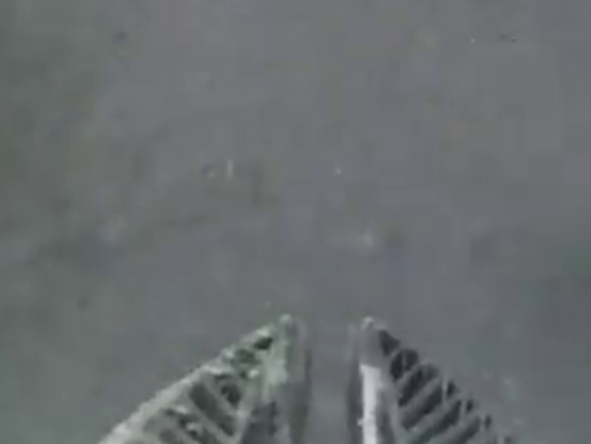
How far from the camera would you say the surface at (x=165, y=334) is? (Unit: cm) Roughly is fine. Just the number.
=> 20
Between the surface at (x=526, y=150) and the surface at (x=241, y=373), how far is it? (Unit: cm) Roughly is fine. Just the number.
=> 9
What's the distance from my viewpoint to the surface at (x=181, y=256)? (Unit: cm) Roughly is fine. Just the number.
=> 19
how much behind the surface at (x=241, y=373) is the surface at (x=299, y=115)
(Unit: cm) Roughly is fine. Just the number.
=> 7
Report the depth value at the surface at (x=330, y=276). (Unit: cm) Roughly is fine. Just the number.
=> 19
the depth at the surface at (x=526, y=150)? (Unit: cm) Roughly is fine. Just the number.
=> 18
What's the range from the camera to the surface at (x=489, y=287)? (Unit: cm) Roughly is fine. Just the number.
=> 19
